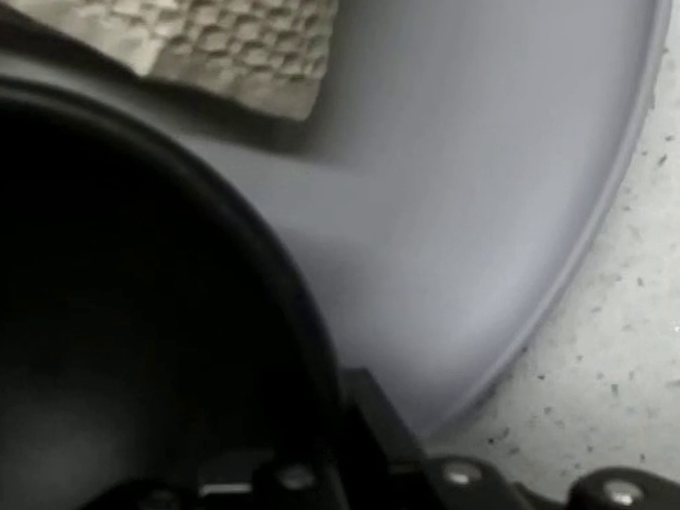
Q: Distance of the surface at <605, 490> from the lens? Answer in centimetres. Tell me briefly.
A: The estimated depth of the surface at <605, 490> from the camera is 12.9 centimetres.
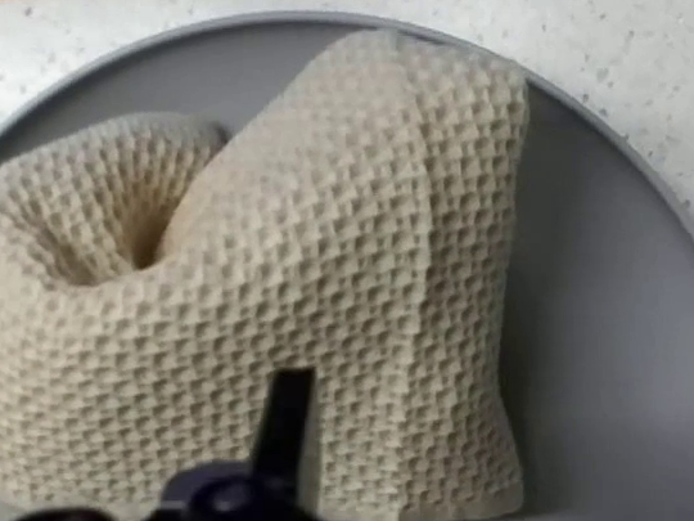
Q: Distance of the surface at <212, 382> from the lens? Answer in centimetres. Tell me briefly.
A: The estimated depth of the surface at <212, 382> from the camera is 23.0 centimetres.
